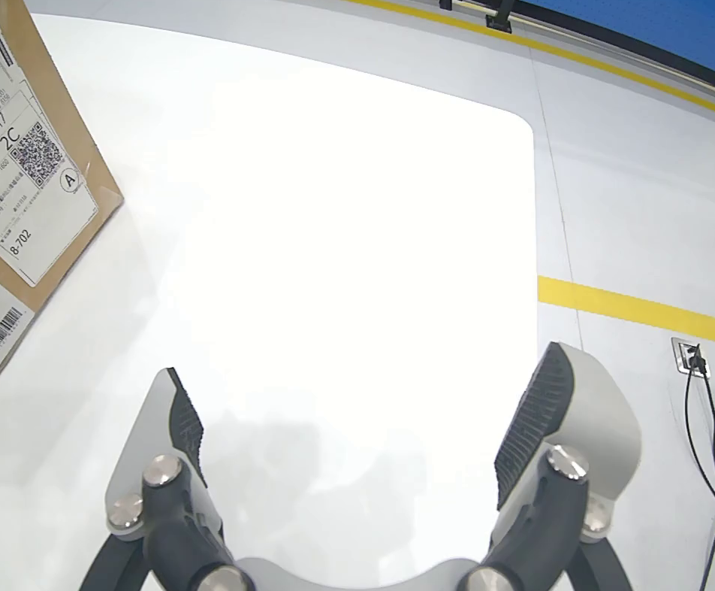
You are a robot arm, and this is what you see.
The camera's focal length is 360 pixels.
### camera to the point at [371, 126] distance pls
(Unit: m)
Roughly 0.37 m.

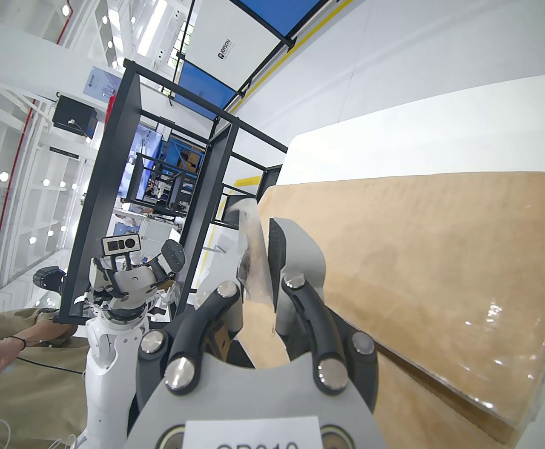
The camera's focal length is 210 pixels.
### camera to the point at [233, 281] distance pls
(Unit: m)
Roughly 0.09 m.

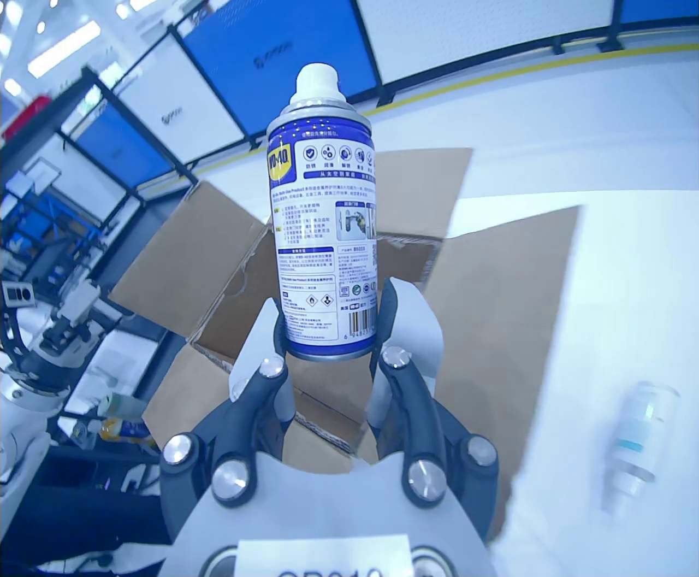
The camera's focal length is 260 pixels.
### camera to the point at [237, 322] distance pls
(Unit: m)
Roughly 0.44 m.

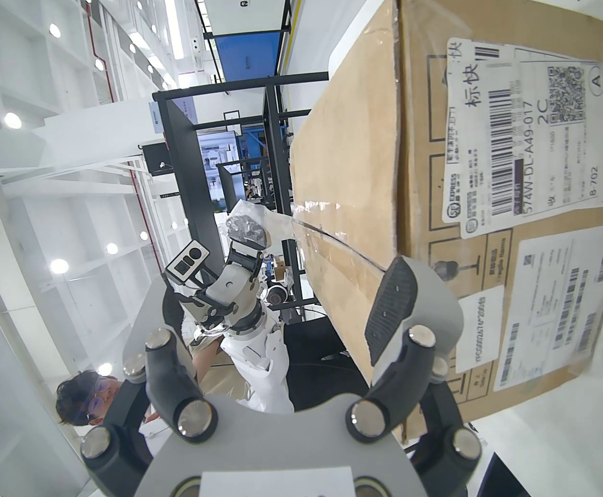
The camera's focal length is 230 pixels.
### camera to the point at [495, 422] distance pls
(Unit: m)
Roughly 0.27 m.

